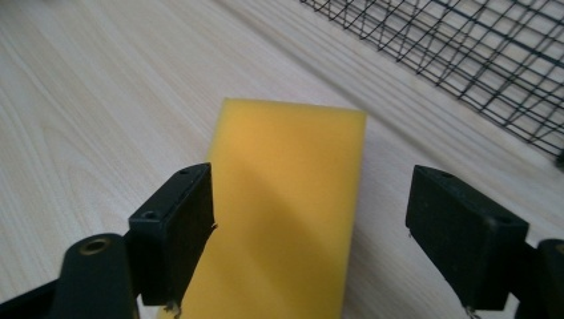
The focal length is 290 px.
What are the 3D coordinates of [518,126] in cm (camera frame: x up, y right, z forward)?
(1.5, 11.2, 13.6)

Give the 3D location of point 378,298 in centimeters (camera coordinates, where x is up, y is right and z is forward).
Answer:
(-6.3, 4.4, 13.0)

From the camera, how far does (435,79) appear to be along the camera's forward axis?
164 millimetres

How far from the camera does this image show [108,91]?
7.69 inches

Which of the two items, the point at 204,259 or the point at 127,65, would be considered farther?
the point at 127,65

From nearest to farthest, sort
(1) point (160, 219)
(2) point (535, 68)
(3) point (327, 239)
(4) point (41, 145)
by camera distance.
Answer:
(1) point (160, 219) → (3) point (327, 239) → (2) point (535, 68) → (4) point (41, 145)

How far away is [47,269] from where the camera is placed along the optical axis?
15.6 cm

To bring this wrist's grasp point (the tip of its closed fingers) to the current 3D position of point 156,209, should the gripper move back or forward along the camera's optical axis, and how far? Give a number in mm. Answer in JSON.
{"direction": "back", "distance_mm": 44}

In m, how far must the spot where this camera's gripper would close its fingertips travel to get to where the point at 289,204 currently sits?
0.016

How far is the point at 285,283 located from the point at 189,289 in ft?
0.127

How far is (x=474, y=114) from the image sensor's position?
0.153 metres

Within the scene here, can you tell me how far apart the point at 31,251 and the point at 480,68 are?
0.895 ft

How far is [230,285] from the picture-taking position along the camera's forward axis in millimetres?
113

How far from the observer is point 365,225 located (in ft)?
0.464

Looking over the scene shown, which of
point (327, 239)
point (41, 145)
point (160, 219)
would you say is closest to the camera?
point (160, 219)

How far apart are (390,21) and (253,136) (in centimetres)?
12.2

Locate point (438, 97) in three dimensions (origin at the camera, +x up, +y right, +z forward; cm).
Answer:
(3.4, 8.7, 16.0)

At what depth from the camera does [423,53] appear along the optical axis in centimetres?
16.9

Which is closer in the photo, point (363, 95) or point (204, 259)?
point (204, 259)

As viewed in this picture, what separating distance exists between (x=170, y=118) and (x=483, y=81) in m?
0.182

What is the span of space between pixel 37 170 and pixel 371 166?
0.664 ft

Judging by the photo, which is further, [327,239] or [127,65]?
[127,65]

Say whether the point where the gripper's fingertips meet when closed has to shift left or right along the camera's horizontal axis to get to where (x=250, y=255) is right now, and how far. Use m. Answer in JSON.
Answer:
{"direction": "left", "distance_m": 0.021}

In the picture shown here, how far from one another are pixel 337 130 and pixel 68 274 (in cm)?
10.5

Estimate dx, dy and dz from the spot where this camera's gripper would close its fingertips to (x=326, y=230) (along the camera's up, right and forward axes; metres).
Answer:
(-0.022, 0.009, 0.003)

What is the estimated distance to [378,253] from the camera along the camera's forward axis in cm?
13.6

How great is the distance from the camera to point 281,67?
182mm
